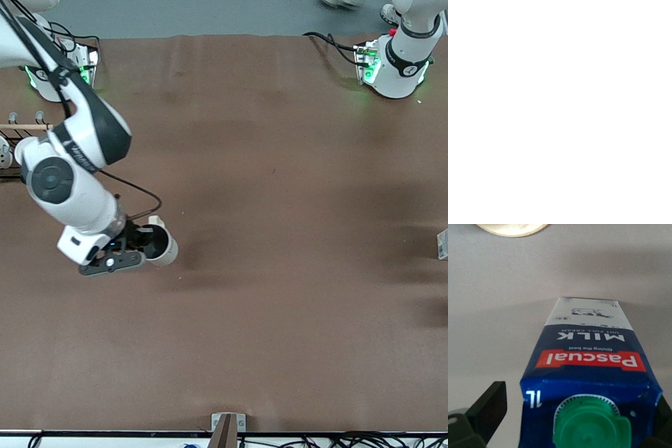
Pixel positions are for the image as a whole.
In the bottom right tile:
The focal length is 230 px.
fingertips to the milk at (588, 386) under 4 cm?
No

